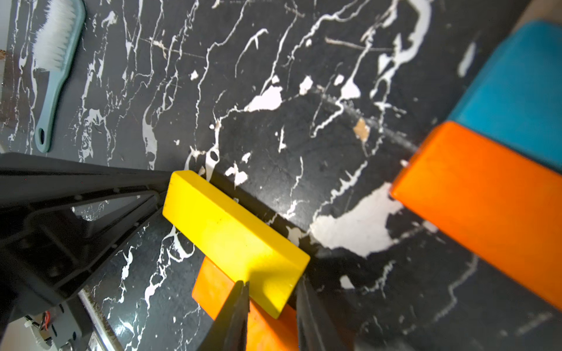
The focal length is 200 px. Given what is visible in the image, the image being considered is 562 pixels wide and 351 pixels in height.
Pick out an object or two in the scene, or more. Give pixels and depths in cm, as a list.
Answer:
- pale teal brush [58,60]: 18.3 cm
- yellow block [234,240]: 9.1 cm

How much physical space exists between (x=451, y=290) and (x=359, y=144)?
0.209ft

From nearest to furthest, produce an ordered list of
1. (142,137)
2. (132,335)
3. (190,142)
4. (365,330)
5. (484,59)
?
(484,59) < (365,330) < (190,142) < (142,137) < (132,335)

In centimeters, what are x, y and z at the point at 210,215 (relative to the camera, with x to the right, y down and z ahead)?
(-3.1, 1.7, 9.7)

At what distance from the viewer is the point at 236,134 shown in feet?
0.375

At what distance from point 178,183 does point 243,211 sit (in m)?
0.038

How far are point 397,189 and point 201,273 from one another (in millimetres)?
99

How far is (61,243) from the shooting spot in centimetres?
9.3

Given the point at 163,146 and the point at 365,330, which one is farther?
the point at 163,146

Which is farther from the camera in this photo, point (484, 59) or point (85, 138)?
point (85, 138)

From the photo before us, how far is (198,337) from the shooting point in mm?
137

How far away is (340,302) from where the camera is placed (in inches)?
3.72

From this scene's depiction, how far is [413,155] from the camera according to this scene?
0.079 m

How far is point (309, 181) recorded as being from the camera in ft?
0.321

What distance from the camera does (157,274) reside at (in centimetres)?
15.3

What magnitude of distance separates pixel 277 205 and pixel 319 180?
2.6cm

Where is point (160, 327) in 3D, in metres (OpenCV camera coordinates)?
(-0.089, 0.110, 0.155)

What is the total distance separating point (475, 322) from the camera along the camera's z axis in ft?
0.242
